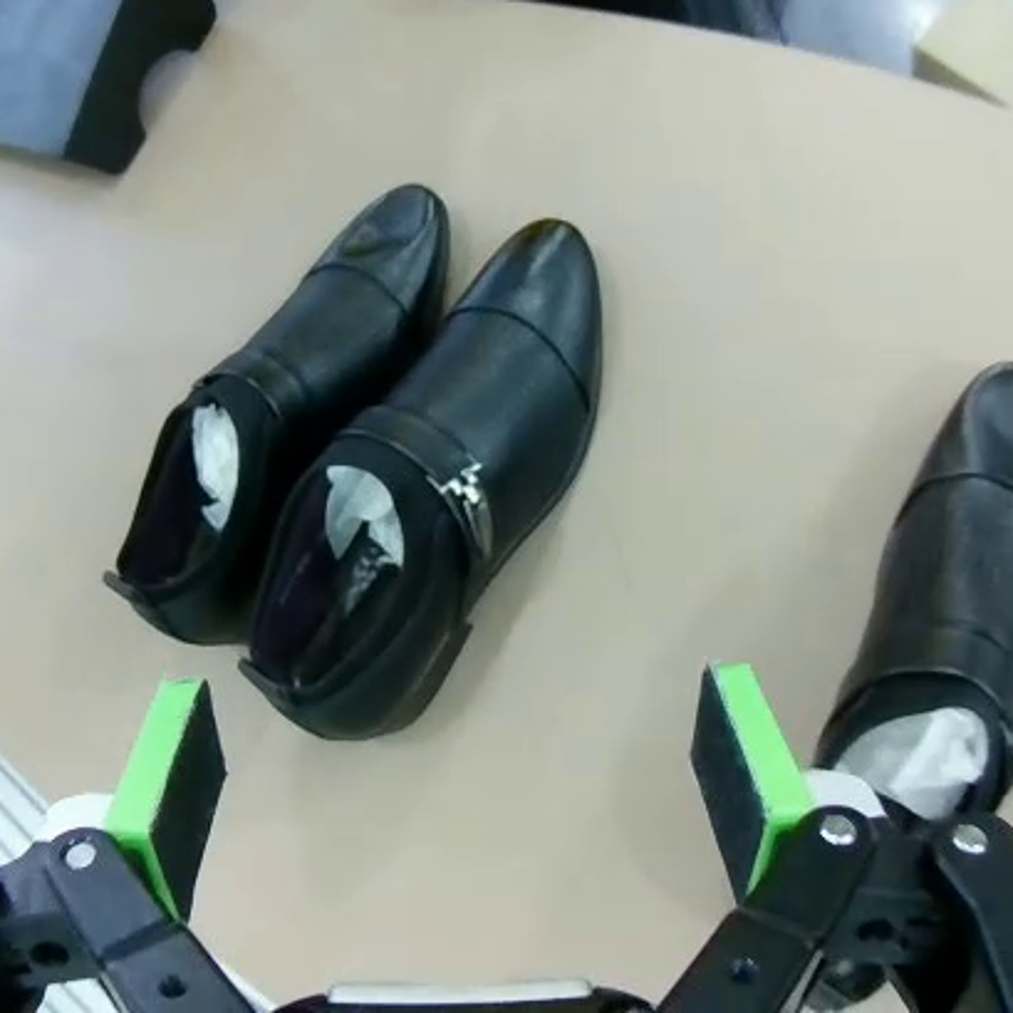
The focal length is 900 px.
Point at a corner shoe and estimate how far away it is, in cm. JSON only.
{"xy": [424, 494], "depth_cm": 36.2}
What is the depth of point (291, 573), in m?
0.378
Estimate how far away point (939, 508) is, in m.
0.321
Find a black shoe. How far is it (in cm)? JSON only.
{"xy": [974, 573], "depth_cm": 29.5}
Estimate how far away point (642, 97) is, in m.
0.484
